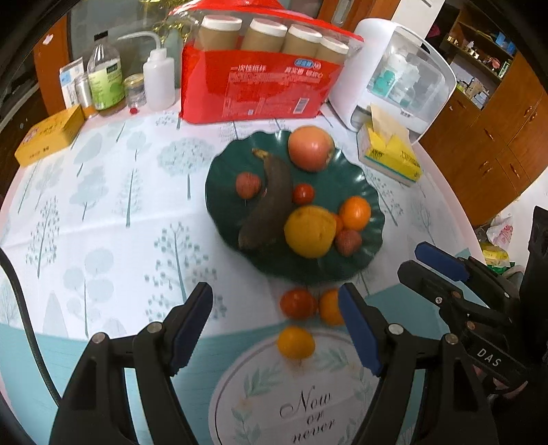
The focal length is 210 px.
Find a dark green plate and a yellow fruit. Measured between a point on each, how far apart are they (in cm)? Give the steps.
Dark green plate: at (341, 181), depth: about 31.6 cm
Yellow fruit: at (309, 229), depth: about 20.5 cm
Difference across the image: about 10.7 cm
Depth difference = 31.6 - 20.5 = 11.1 cm
Total distance = sqrt(difference across the image^2 + depth difference^2) = sqrt(10.7^2 + 11.1^2) = 15.4 cm
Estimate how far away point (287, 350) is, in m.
0.169
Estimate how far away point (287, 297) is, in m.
0.197
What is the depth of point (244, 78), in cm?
25.5
